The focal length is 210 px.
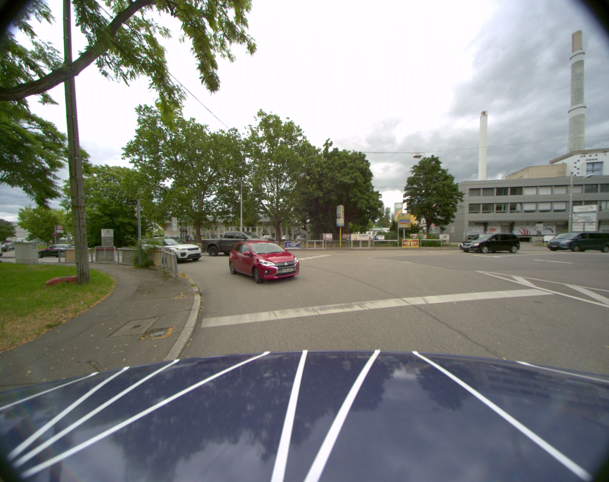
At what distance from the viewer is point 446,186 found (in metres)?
25.6

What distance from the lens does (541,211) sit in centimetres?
4598

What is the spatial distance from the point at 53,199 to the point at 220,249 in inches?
352

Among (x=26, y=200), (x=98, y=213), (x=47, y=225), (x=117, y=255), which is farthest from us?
(x=47, y=225)

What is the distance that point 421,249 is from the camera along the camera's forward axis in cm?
2272

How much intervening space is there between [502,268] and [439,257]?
14.9ft

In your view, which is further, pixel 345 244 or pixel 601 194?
pixel 601 194

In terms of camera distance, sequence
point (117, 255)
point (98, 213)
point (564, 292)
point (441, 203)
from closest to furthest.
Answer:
1. point (564, 292)
2. point (117, 255)
3. point (441, 203)
4. point (98, 213)

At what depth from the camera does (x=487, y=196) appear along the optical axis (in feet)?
142

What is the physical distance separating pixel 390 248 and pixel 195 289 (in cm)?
2125

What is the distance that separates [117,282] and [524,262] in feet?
66.4

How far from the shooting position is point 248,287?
7774 mm

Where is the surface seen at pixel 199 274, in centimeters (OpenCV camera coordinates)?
(-512, 150, 1029)

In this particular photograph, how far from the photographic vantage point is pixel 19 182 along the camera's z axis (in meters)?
9.47

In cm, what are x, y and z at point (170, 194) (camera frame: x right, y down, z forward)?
(-1780, -648, 2821)

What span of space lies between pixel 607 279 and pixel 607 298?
12.8ft

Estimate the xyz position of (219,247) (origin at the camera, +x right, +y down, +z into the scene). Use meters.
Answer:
(-6.68, 0.28, 16.54)

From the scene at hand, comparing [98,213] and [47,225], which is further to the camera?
[47,225]

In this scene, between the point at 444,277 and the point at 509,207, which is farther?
the point at 509,207

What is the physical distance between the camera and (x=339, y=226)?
26.2m

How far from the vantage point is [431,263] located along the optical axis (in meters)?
12.3

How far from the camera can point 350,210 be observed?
28523 mm

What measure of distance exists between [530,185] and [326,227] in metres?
44.8
